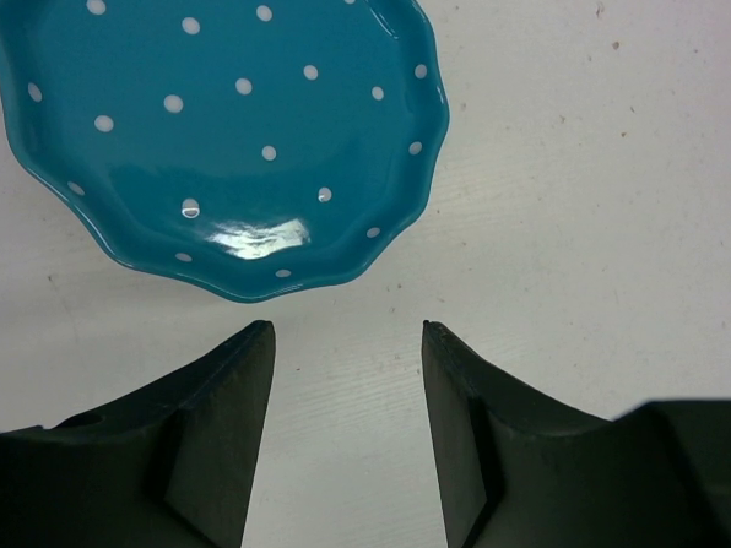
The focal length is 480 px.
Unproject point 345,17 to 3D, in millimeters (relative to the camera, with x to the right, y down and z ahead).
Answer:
(-10, -127, 237)

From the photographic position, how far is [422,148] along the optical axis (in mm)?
249

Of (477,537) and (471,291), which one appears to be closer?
(477,537)

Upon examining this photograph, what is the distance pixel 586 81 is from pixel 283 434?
0.313 m

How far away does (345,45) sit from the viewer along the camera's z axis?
0.237 meters

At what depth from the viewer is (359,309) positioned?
0.301 m

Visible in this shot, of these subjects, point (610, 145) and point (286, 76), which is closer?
point (286, 76)

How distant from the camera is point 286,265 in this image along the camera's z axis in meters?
0.220

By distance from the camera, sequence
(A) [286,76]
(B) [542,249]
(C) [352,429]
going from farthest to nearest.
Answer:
(B) [542,249]
(C) [352,429]
(A) [286,76]

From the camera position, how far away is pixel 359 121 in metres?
0.241

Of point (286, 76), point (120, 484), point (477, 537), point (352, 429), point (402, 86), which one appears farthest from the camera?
point (352, 429)

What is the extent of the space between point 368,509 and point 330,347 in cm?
11.0

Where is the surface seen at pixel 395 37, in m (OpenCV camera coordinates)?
(0.015, -0.122, 0.247)

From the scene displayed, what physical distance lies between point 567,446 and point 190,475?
0.065 meters

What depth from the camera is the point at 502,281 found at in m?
0.324

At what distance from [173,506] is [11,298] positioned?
9.56 inches

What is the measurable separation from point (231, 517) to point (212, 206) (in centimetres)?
14.0

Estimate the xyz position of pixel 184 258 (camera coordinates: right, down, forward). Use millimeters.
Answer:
(-76, -7, 201)

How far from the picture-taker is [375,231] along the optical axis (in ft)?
0.777

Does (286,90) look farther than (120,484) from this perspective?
Yes

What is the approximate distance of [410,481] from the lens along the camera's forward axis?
0.314 metres

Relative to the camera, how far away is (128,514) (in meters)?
0.062

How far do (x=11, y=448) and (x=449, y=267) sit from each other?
0.937ft
